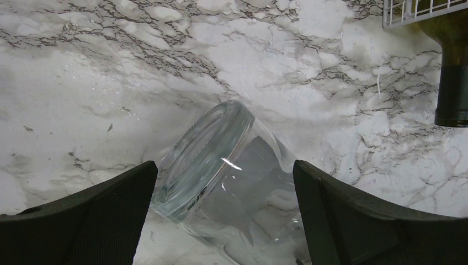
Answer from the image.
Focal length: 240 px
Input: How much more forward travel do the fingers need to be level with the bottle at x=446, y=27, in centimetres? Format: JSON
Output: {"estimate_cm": 12.3}
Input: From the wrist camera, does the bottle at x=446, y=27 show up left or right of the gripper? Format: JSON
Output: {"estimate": "right"}
